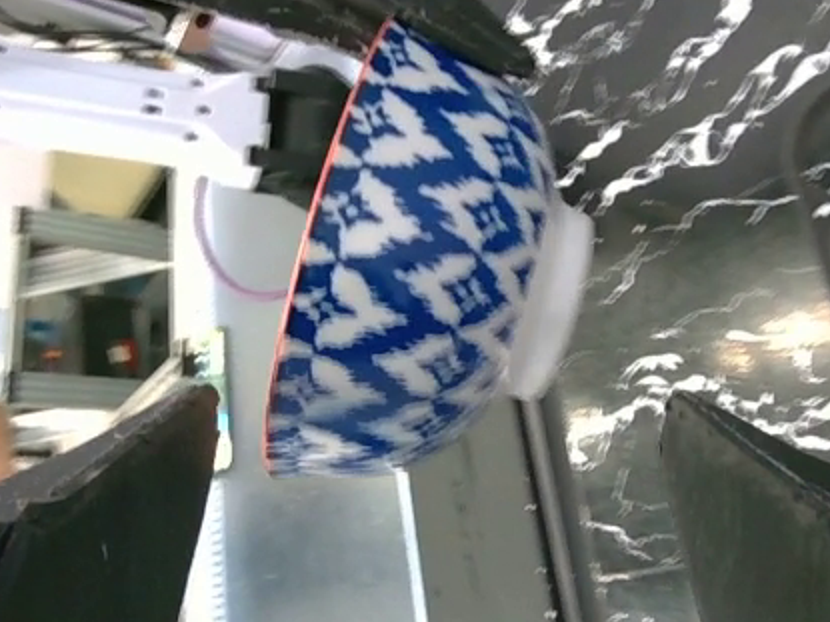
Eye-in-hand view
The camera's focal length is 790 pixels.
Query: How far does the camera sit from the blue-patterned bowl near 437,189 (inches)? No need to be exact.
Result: 6
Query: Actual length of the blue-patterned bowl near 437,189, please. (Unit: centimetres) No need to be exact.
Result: 9
